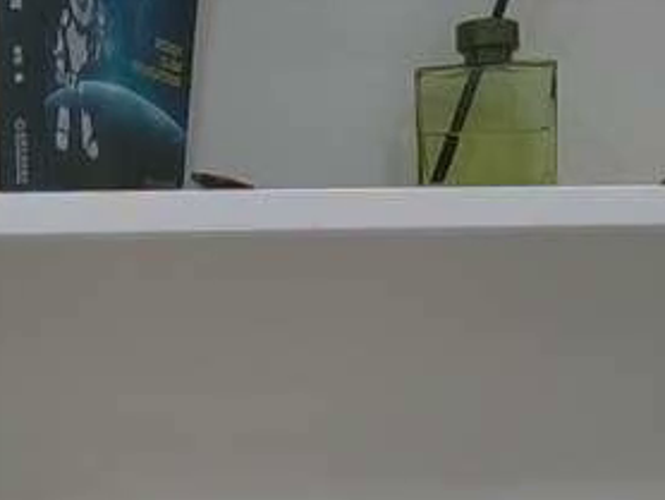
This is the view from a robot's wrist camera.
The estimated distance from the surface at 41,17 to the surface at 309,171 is 240 mm.
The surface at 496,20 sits 615 mm from the camera.
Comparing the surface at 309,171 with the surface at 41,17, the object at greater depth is the surface at 309,171.
